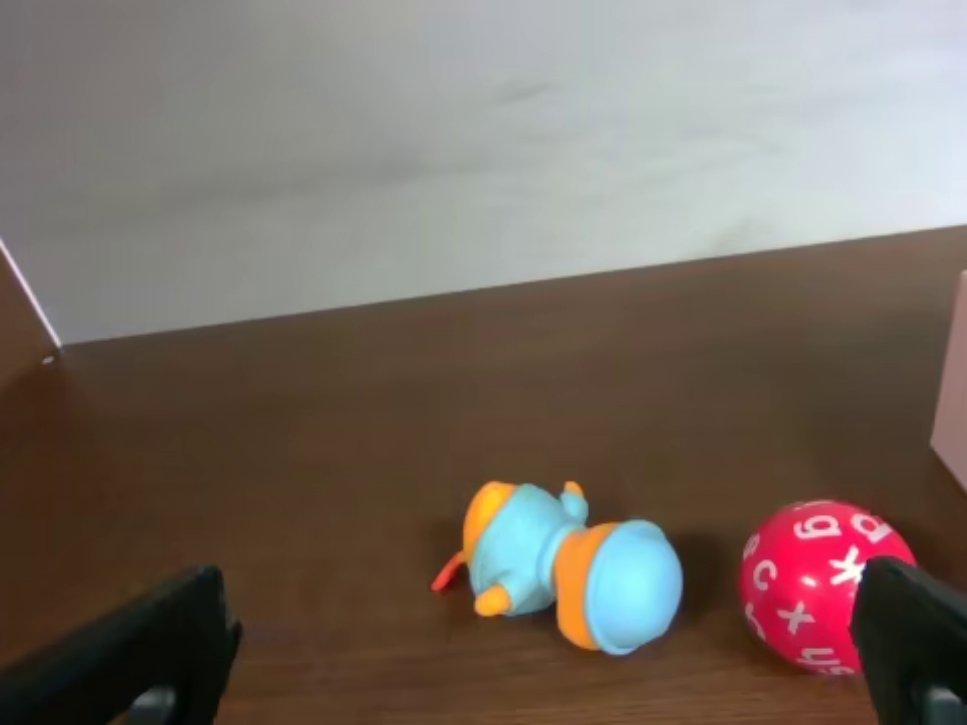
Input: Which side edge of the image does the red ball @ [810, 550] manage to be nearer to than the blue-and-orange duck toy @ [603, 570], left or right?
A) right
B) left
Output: A
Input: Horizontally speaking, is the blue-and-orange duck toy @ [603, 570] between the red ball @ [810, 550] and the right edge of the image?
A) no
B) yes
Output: A
